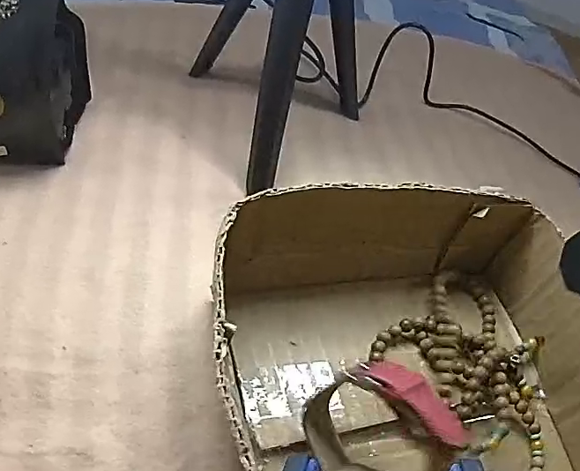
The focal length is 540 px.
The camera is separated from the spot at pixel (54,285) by 0.25 meters.
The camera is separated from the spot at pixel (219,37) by 0.36 meters.
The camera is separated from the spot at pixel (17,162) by 0.29 meters.
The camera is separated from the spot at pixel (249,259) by 0.24 meters.
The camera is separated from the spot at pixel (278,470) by 0.20 meters.
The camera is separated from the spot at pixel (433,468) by 0.20 meters.
